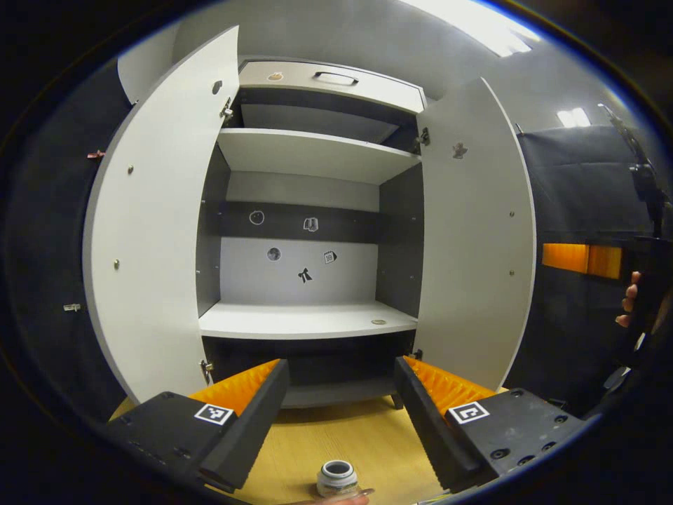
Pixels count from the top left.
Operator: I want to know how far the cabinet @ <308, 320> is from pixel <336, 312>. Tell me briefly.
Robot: Best guess: 9.8 centimeters.
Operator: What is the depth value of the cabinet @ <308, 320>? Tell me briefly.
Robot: 49.4 centimeters, roughly.
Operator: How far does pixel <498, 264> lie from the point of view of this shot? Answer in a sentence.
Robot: Its depth is about 28.9 centimeters.
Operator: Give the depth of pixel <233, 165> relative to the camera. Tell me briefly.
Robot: About 56.7 centimeters.
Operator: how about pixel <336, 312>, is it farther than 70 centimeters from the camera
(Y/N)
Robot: N.
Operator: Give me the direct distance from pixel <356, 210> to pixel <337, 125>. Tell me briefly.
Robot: Approximately 33.0 centimeters.
